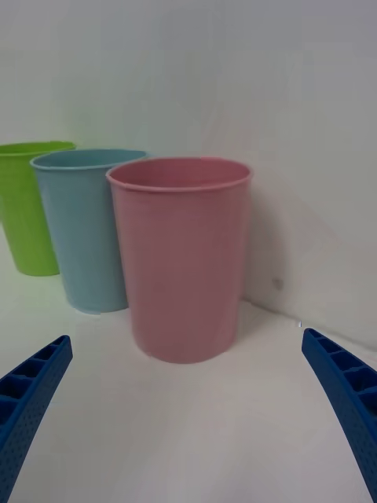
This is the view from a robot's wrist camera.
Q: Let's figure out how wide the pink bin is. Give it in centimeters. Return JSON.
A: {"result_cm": 14.4}
